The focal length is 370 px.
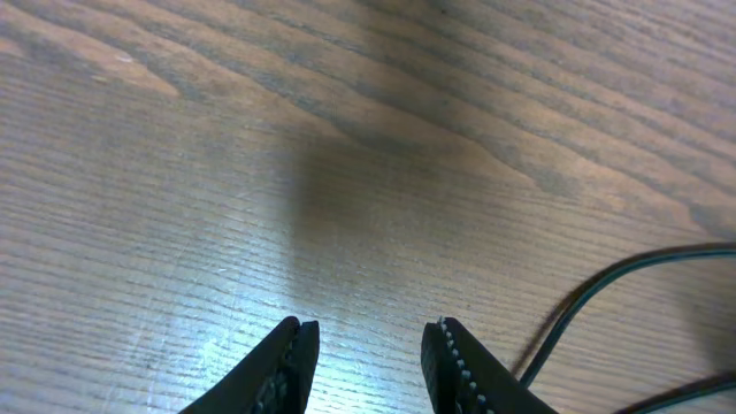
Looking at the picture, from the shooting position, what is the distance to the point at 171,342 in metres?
0.155

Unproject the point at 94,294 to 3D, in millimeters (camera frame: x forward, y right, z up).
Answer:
(152, -113, -36)

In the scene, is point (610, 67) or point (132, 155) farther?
point (610, 67)

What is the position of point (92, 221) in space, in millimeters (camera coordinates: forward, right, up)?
(152, -114, -6)

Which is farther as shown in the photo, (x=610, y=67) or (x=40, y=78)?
(x=610, y=67)

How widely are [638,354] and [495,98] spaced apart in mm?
140

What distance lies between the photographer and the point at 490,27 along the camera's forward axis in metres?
0.170

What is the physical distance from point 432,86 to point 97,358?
18.3cm

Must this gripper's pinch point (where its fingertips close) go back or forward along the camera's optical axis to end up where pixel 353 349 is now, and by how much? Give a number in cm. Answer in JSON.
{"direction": "forward", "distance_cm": 6.7}

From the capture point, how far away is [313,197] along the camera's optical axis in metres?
0.161

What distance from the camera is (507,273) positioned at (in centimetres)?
17.0

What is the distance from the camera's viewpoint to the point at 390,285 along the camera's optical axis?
0.164m

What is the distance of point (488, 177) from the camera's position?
6.67 inches

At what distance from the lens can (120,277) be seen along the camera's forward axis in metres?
0.153

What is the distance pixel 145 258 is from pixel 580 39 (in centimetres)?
21.8

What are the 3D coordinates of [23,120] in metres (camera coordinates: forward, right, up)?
(0.149, -0.140, 0.035)

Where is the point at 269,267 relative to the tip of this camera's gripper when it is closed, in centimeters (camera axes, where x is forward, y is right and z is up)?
(6.4, -4.2, 0.8)

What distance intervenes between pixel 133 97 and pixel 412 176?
0.122 meters

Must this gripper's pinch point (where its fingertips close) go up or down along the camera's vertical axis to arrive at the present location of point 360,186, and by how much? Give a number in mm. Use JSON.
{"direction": "up", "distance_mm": 43}

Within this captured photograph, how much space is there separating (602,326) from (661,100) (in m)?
0.113

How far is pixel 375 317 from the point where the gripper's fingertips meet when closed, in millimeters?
70

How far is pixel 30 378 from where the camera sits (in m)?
0.149

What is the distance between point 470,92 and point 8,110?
19.2 cm

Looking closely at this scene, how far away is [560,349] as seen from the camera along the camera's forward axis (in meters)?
0.173
